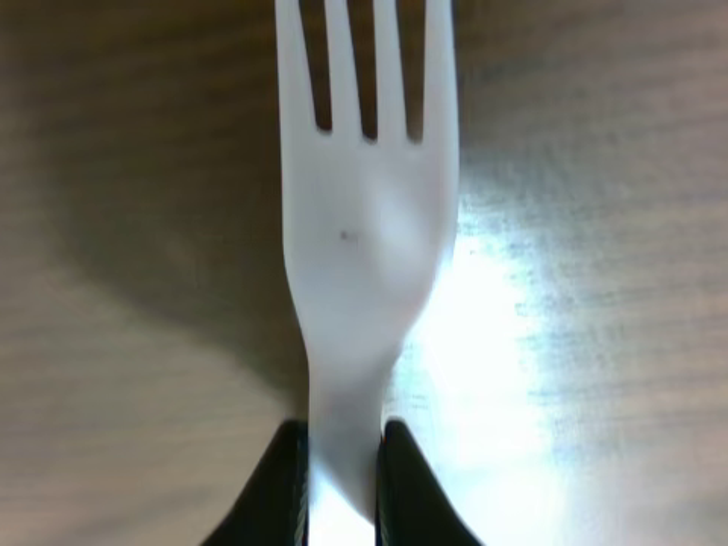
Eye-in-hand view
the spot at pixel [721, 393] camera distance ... 10.7 cm
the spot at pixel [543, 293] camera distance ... 9.2 cm
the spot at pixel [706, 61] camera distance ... 7.1 cm
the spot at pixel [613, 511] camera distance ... 12.9 cm
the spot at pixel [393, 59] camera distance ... 6.8 cm
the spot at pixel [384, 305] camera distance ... 8.5 cm
